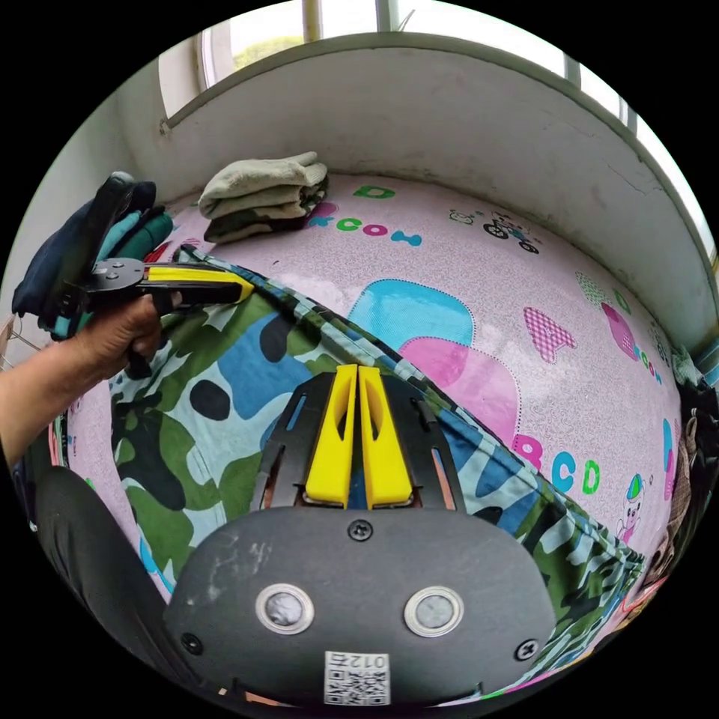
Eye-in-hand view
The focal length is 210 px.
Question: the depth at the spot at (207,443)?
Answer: 6.5 inches from the camera.

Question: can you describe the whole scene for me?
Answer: a fisheye view shows a camouflage cloth spread over a pink surface printed with letters and cartoon pictures, by a pale wall with windows above it. a hand on the left holds a gripper with yellow jaws, and another gripper with yellow jaws is in the foreground. folded fabric sits in piles toward the back and left.

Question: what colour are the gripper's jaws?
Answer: they're bright yellow.

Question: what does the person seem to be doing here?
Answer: they seem to be folding or straightening a piece of camo fabric using grippers.

